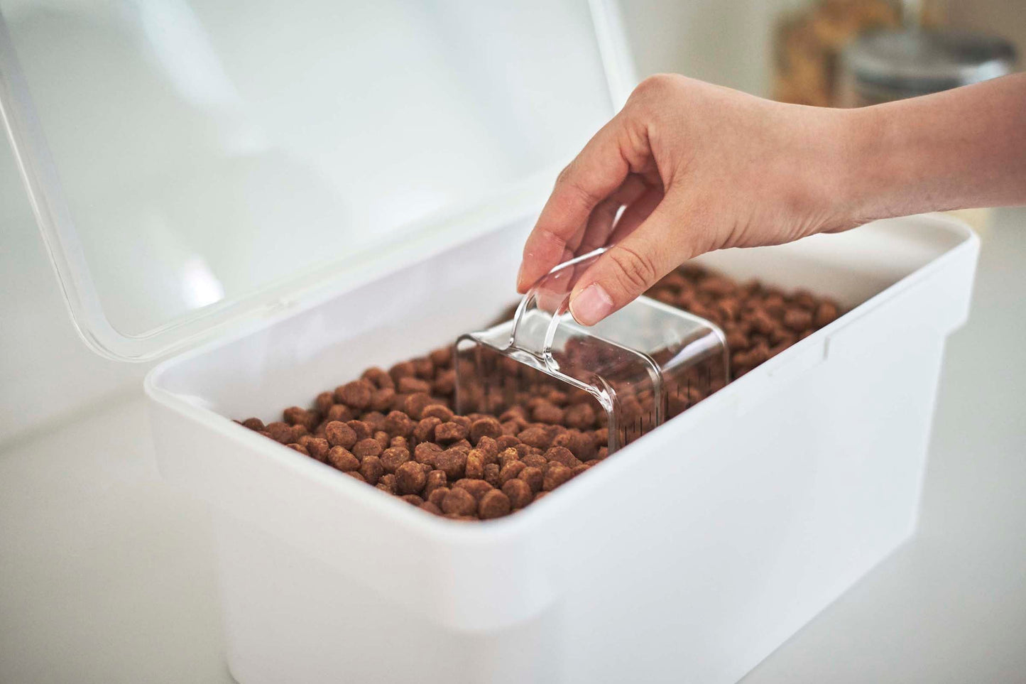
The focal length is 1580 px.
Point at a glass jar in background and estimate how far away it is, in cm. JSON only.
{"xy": [920, 71], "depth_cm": 98.2}
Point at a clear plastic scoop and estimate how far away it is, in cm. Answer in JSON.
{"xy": [593, 359], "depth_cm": 64.5}
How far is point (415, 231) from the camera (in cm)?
73.5
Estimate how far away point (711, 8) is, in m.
1.073
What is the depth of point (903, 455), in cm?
66.9
